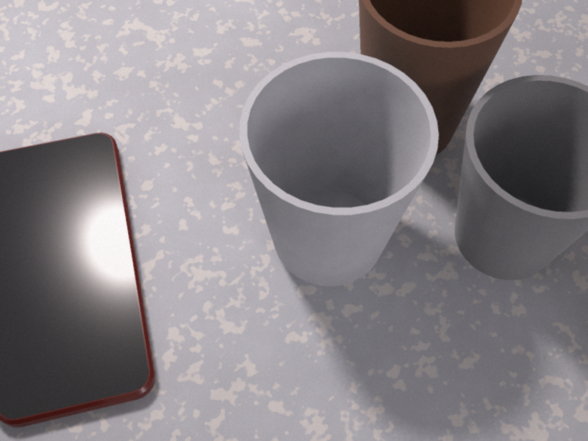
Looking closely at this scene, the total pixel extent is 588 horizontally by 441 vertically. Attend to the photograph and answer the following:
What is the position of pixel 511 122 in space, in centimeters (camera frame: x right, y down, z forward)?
(9.7, -4.4, 33.7)

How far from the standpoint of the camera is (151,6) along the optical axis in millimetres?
444

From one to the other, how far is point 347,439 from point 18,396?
142 mm

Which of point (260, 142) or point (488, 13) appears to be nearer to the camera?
point (260, 142)

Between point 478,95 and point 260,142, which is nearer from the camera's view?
point 260,142

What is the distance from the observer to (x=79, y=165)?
381 millimetres

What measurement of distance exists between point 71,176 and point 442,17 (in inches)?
7.83

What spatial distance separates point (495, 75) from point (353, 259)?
0.528ft

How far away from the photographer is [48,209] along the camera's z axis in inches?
14.51

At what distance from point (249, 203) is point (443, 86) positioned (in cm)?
11.3

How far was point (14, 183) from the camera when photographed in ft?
1.233

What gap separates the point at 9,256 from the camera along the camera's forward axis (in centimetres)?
35.6

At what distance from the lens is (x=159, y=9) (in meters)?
0.443

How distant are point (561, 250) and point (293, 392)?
13.3 centimetres

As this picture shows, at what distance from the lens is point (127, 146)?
1.301 feet

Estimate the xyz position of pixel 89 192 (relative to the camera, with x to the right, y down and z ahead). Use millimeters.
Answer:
(-101, -14, 373)

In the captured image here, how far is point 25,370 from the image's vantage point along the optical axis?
12.99 inches

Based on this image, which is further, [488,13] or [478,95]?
[478,95]

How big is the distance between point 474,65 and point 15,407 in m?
0.242

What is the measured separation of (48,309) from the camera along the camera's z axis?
344mm

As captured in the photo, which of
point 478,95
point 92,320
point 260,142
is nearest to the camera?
point 260,142

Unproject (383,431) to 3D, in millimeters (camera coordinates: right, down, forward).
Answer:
(38, 91, 326)

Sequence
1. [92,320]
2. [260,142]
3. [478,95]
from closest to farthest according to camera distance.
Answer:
[260,142] → [92,320] → [478,95]
